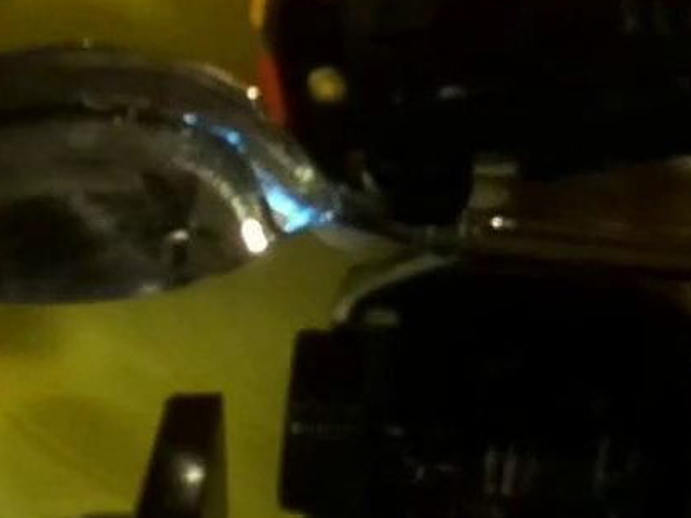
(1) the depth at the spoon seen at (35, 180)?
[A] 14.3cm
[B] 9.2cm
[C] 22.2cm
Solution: A
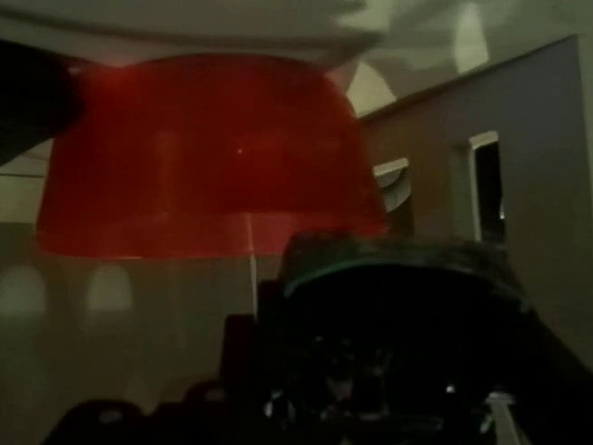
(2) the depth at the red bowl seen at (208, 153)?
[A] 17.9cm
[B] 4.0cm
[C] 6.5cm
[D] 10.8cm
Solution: A
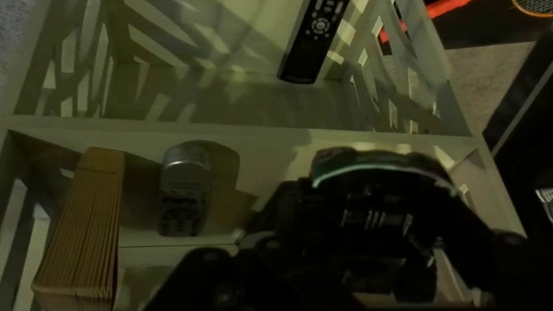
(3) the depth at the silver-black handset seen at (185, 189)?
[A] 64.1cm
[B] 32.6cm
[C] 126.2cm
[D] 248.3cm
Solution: B
